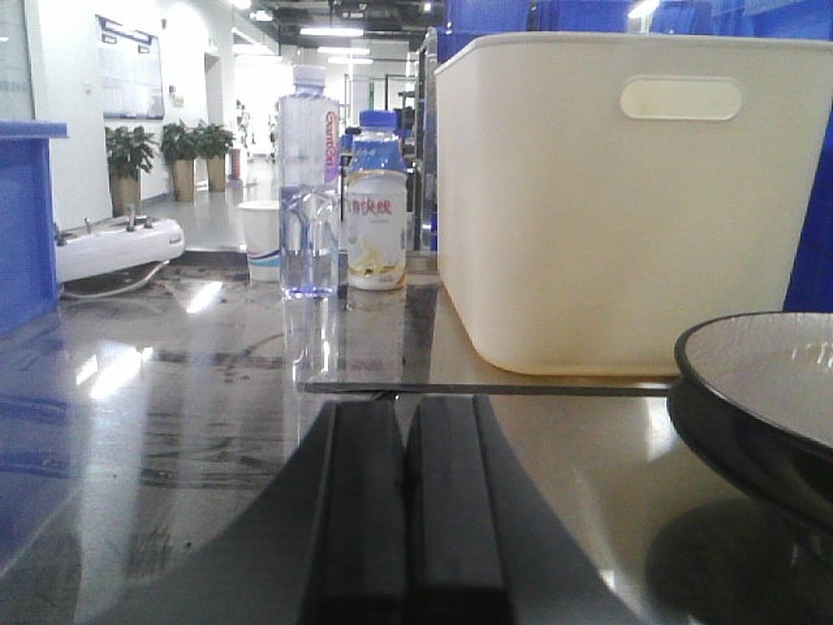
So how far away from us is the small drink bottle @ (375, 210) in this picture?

Around 64.5 cm.

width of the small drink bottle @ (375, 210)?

My estimate is 6.2 cm.

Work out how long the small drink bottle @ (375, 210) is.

My estimate is 18.4 cm.

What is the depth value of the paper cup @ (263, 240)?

I'd say 68.7 cm.

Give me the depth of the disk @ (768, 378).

Estimated at 30.9 cm.

